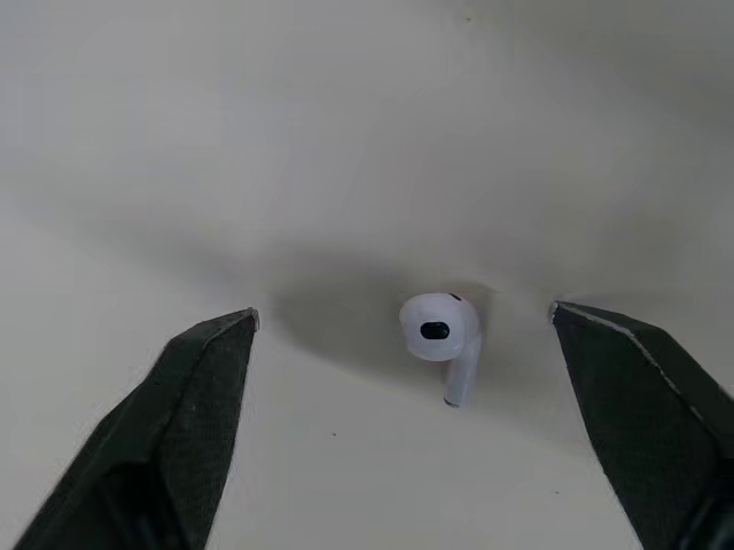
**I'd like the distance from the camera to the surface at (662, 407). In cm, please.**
6.6 centimetres, roughly.

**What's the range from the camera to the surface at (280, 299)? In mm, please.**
It's 108 millimetres away.

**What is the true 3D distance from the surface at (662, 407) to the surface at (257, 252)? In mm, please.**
About 83 millimetres, straight-line.

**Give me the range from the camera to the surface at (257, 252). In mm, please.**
105 millimetres or so.

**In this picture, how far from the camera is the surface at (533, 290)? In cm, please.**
10.0 centimetres from the camera.

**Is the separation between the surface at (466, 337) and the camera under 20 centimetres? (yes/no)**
Yes.

